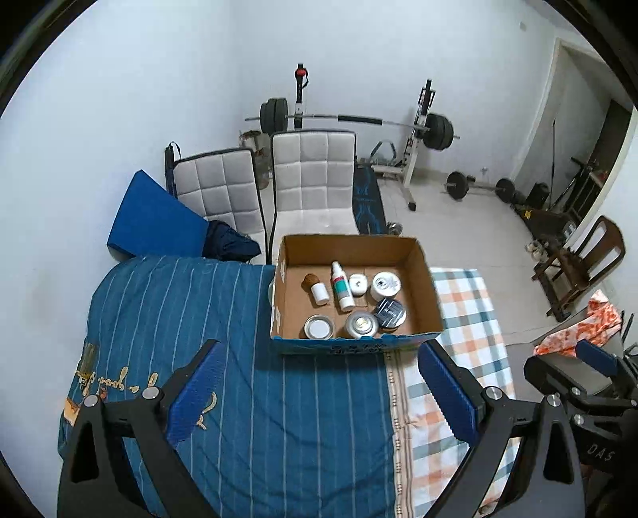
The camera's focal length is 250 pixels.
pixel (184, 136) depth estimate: 35 in
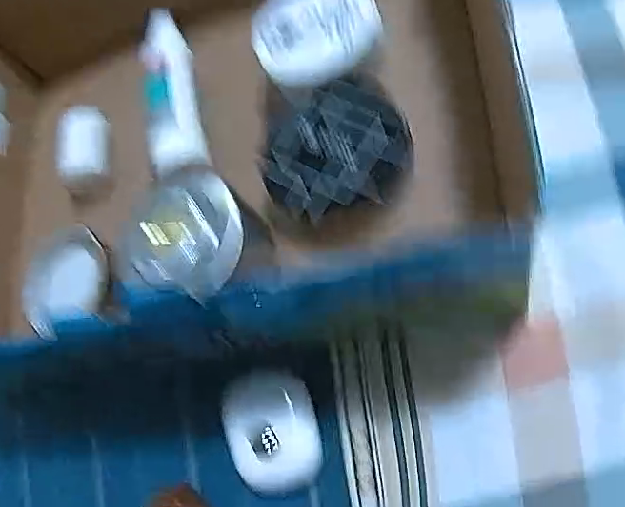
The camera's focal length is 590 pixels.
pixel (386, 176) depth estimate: 10 in
